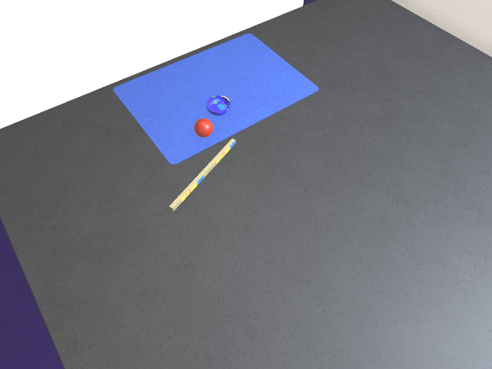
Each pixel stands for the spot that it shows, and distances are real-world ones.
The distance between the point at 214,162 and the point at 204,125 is 0.088m.
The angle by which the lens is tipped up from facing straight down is 35°.
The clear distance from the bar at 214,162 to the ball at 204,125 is 0.044m.
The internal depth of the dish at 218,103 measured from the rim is 0.016m.
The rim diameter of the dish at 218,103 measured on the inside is 0.055m.
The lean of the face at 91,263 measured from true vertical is 90°.
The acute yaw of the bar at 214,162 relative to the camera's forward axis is 31°.
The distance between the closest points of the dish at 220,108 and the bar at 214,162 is 0.077m.
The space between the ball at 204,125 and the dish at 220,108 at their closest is 0.035m.
